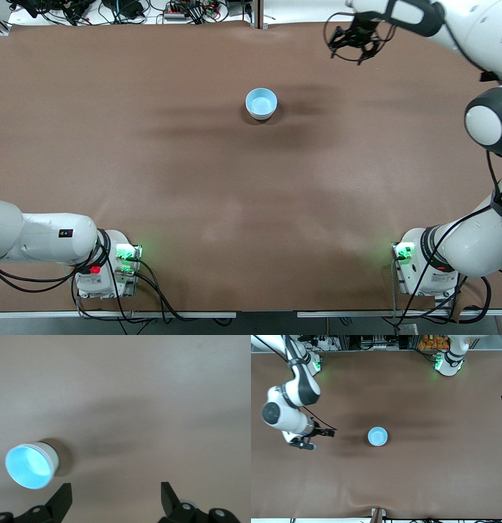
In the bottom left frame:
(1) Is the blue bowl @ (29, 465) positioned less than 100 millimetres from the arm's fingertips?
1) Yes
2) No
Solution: 2
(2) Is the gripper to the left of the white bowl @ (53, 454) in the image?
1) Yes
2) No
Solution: 2
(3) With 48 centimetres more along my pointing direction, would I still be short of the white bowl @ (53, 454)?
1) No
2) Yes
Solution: 1
